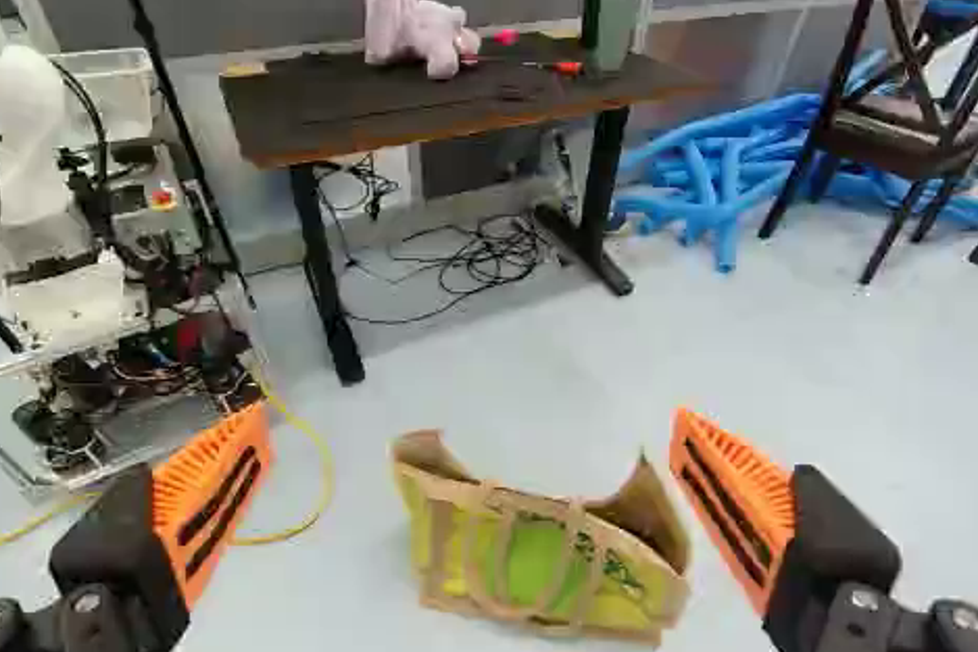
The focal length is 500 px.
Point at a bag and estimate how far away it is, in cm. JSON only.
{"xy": [505, 563], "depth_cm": 82.0}
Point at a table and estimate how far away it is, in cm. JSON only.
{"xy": [307, 113], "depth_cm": 93.7}
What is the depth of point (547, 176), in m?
1.914
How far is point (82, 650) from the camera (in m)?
0.095
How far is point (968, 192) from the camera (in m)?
2.063
